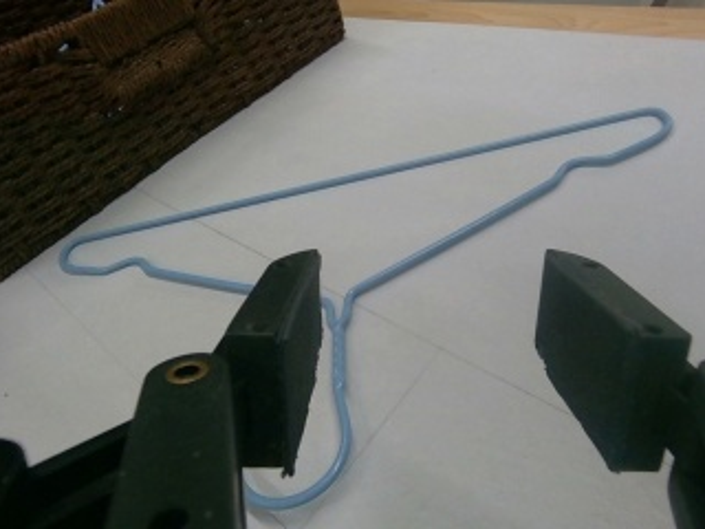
[INFO] the surface at (113, 466) camera depth (meters): 0.066
[INFO] deeper of the surface at (485, 470) and the surface at (3, 411): surface at (3, 411)
[INFO] straight-line distance the surface at (113, 466) to the surface at (3, 411) (meters): 0.243
